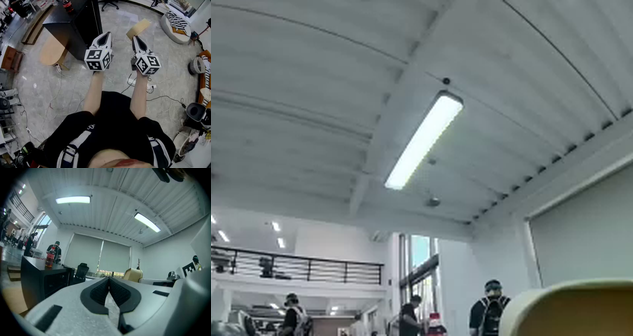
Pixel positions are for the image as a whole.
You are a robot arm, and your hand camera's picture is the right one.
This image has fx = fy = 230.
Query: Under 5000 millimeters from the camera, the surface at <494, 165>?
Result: Yes.
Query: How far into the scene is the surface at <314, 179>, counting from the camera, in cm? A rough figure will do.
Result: Roughly 282 centimeters.
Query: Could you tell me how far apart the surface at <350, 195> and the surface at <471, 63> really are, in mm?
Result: Roughly 2134 millimeters.
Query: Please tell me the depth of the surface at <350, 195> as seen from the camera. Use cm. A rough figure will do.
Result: Roughly 310 centimeters.
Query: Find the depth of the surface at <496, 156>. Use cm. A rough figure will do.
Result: Roughly 254 centimeters.
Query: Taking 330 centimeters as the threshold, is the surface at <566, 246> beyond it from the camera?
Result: No.
